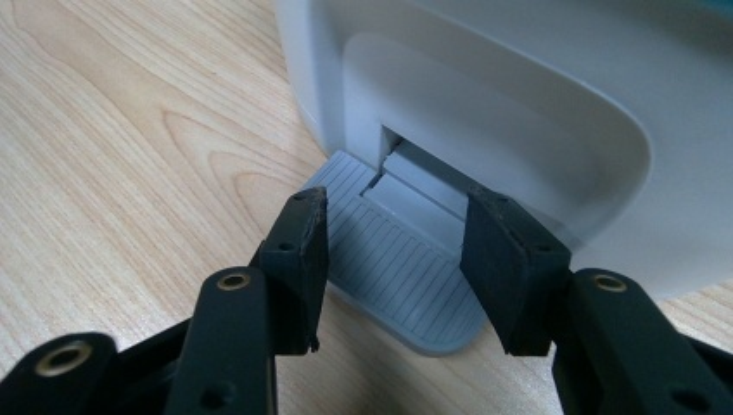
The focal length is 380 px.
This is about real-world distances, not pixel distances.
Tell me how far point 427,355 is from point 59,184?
0.448 feet

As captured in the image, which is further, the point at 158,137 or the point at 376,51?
the point at 158,137

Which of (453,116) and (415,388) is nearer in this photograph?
(453,116)

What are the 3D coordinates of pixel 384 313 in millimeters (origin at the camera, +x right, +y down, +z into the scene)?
(5, 27, 95)

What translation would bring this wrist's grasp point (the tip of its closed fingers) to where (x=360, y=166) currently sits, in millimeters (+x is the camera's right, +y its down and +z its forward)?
(-10, -21, 3)

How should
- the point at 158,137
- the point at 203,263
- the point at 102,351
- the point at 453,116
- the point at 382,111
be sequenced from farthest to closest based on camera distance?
the point at 158,137, the point at 203,263, the point at 382,111, the point at 453,116, the point at 102,351

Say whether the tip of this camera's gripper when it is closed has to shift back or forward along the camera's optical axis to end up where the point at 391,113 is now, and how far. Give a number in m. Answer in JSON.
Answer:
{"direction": "back", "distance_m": 0.020}

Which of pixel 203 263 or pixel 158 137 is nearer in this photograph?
pixel 203 263

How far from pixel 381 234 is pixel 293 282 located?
0.126ft

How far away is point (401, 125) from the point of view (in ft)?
0.292

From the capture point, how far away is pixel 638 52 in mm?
45

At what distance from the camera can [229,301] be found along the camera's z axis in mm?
62

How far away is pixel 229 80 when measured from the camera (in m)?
0.159

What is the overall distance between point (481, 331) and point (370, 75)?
0.075 m

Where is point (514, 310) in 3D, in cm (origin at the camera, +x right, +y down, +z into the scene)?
(2.9, 2.0, 7.3)

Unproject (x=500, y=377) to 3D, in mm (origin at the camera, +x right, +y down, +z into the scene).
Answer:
(38, 47, 104)

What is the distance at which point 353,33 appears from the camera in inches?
3.31

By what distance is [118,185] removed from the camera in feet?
0.430

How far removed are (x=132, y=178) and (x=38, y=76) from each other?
0.244 ft

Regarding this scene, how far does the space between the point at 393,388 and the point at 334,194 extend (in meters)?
0.056

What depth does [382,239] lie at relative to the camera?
0.339 ft

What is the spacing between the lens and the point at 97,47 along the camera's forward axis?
0.167 meters

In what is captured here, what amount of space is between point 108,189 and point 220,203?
0.132 ft

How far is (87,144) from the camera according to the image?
0.459 ft

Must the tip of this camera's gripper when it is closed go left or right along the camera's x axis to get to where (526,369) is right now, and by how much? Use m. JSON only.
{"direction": "right", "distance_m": 0.037}

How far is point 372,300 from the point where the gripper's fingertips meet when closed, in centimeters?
2.3

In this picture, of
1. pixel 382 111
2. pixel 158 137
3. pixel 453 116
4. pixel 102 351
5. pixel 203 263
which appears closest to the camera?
pixel 102 351
